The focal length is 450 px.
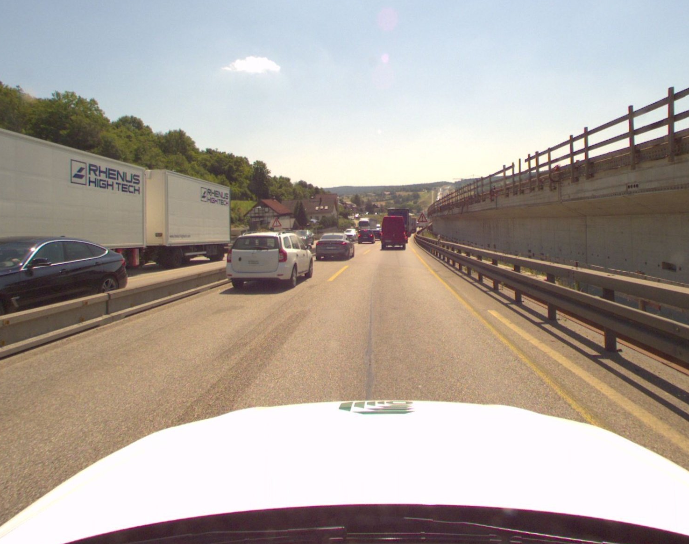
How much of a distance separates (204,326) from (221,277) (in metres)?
6.08

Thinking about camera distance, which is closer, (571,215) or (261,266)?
(261,266)

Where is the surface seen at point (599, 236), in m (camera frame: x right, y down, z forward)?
(9.44, -1.28, 16.19)

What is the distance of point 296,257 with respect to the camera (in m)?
12.7

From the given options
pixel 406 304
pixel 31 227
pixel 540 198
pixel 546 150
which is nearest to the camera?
pixel 406 304

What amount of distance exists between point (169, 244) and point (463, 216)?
29181 mm

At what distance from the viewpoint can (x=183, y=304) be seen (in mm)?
10037

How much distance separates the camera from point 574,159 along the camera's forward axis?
1524 centimetres

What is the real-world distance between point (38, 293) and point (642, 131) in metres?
13.9

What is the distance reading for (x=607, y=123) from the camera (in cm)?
1280

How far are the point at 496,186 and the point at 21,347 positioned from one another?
80.9 ft

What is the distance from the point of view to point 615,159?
1278 centimetres

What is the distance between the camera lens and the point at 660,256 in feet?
41.5

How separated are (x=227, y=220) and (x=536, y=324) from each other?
20844 millimetres

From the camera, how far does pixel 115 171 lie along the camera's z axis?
15.2m

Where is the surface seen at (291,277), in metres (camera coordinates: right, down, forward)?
(-1.39, 0.11, 12.14)

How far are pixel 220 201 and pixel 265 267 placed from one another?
561 inches

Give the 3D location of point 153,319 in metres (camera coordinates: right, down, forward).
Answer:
(-3.38, 0.81, 8.39)

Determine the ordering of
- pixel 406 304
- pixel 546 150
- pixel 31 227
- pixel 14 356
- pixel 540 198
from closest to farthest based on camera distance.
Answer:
pixel 14 356
pixel 406 304
pixel 31 227
pixel 546 150
pixel 540 198

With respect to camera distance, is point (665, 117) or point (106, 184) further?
point (106, 184)

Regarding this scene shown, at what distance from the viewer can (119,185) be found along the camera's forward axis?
15534 mm

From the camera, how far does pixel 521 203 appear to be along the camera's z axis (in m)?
21.9
